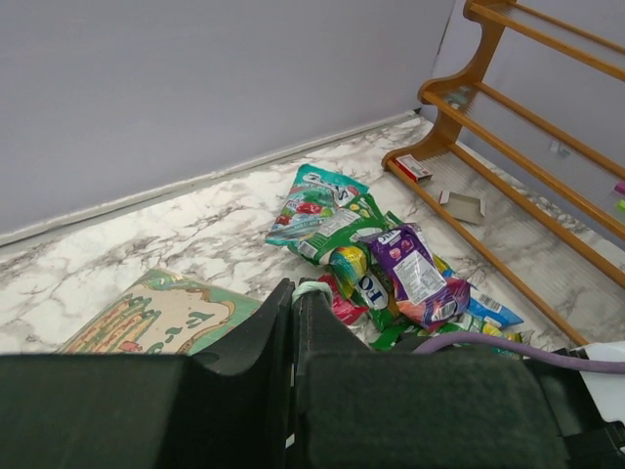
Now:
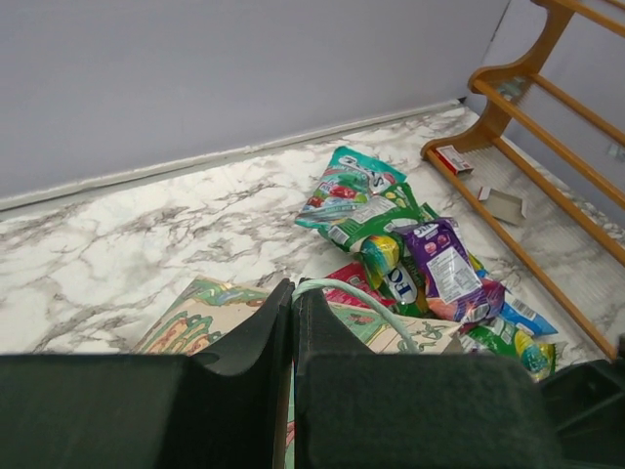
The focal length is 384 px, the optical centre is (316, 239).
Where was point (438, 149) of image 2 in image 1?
[398, 158]
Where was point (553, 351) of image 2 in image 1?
[520, 339]
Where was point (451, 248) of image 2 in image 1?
[415, 252]
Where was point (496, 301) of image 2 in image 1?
[463, 298]
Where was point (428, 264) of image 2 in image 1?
[394, 269]
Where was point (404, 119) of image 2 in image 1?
[364, 133]
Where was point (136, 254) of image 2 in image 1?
[109, 288]
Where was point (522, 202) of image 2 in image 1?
[481, 202]
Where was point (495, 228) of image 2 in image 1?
[457, 229]
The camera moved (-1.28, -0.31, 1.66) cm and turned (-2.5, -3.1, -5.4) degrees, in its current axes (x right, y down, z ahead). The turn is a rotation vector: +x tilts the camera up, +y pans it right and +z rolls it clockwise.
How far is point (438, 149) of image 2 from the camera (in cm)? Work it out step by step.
In image 1: (398, 158)
Lens distortion: small
With the camera's turn undone = (398, 158) rotated by (2.5, 3.1, 5.4) degrees = (429, 148)
Parallax in x = 429 − 438 = -9 px, too small to triangulate
Depth ≈ 70.0 cm
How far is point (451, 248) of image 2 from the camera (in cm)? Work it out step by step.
In image 1: (415, 252)
Lens distortion: small
With the camera's turn undone = (415, 252) rotated by (2.5, 3.1, 5.4) degrees = (436, 246)
Parallax in x = 436 − 451 = -15 px
Pixels from centre = 436 − 316 = 120 px
Depth = (focal length × move right − pixels from centre × move ahead) ÷ parallax = (384 × (-1.28) − 120 × 1.66) ÷ (-15) = (-491.52 − 199.2) ÷ (-15) = -690.72 ÷ (-15) = 46.0 cm
